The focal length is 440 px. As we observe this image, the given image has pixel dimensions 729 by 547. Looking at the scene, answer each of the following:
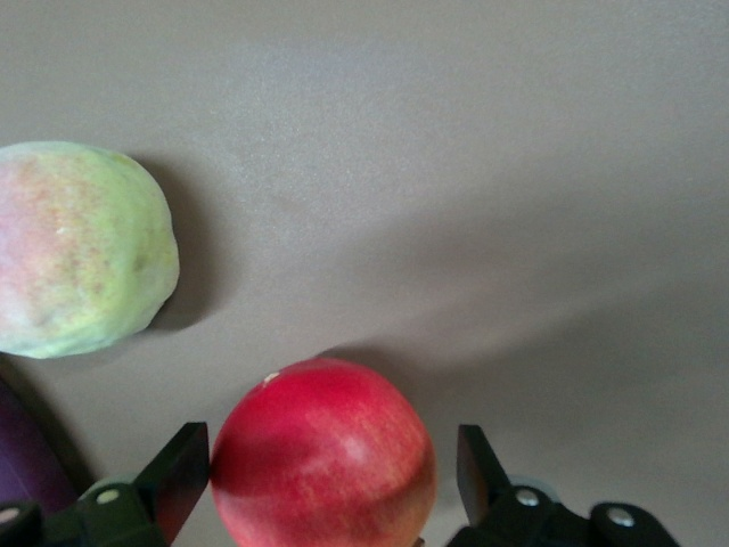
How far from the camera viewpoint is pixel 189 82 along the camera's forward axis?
7.28 inches

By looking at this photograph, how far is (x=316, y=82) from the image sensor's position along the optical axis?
179 mm

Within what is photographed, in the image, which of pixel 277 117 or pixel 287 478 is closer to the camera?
pixel 287 478

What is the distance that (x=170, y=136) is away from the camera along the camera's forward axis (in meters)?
0.189

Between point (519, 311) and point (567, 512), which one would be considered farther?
point (519, 311)

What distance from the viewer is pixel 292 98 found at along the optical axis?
0.594 ft

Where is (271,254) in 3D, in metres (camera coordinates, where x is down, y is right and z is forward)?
(-0.009, -0.041, 0.191)

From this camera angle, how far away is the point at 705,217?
0.554 feet

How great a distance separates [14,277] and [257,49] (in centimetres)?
12.2

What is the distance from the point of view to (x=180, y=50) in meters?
0.184

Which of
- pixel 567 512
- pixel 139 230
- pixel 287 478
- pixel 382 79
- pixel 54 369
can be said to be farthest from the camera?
pixel 54 369

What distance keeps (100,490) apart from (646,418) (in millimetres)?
197

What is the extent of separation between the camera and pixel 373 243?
0.185m

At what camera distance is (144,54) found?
0.185 m

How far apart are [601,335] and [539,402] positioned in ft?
0.125

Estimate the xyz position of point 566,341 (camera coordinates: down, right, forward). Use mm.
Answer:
(27, 82, 182)

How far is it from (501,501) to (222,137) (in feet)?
0.551
